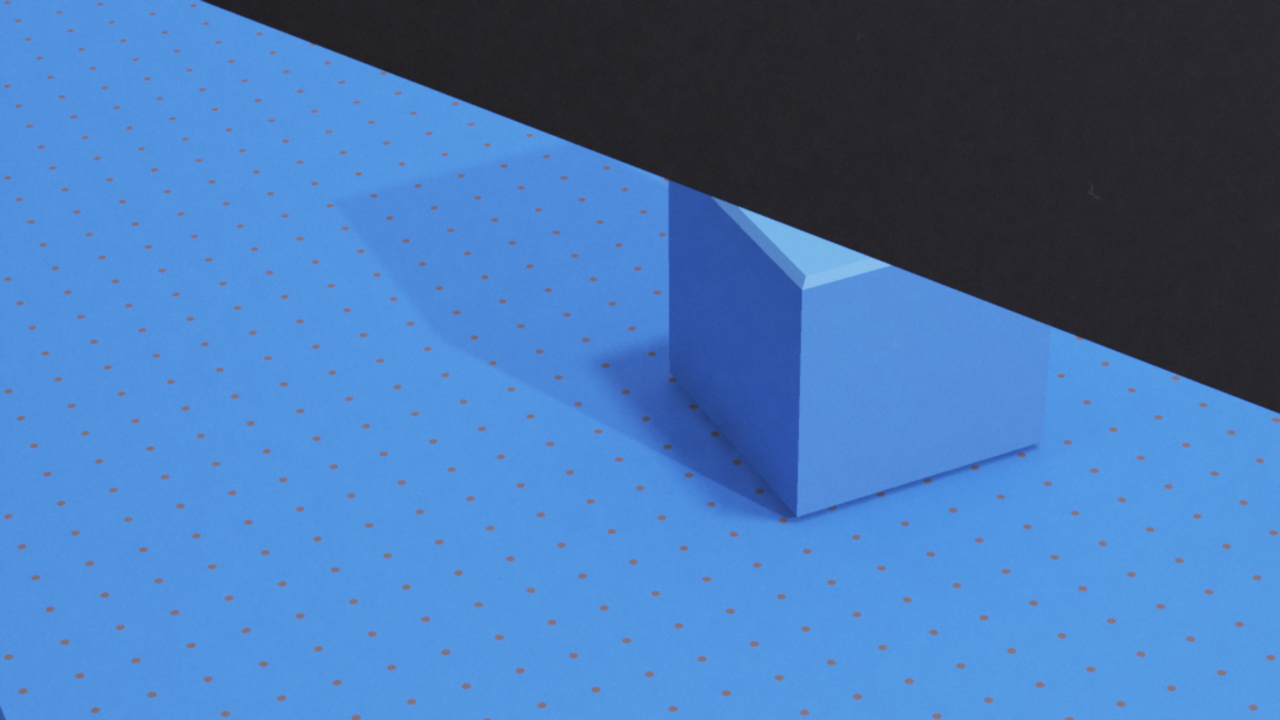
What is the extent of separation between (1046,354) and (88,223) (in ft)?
0.63

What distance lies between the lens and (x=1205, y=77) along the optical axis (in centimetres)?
28.6

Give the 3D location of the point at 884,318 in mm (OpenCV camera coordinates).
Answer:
(40, -7, 512)

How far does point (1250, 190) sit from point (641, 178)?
33.7 centimetres

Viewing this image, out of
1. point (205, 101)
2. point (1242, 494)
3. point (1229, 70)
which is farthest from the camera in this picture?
point (205, 101)

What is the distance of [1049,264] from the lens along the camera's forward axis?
0.31m

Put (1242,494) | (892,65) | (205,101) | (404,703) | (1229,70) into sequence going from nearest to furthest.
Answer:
(1229,70) < (892,65) < (404,703) < (1242,494) < (205,101)

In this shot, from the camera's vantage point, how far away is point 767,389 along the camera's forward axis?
0.52 meters

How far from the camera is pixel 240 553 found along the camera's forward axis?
0.52 meters

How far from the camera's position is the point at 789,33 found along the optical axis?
1.032ft

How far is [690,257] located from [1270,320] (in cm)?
25.1

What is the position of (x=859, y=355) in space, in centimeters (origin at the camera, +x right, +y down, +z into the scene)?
(3.6, -0.1, 51.4)

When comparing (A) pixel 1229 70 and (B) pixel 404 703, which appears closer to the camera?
(A) pixel 1229 70

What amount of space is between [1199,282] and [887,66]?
0.04 m

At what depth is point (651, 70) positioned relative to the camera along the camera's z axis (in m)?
0.33

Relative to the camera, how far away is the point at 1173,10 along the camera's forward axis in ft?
0.93

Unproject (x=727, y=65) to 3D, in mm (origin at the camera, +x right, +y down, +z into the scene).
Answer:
(9, -30, 322)

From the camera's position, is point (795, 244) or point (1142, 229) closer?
point (1142, 229)

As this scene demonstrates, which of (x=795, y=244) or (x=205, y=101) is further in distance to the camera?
(x=205, y=101)

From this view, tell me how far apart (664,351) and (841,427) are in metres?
0.06

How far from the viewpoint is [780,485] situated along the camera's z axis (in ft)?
1.74

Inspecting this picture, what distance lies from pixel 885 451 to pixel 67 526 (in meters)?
0.14

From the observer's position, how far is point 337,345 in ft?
1.88
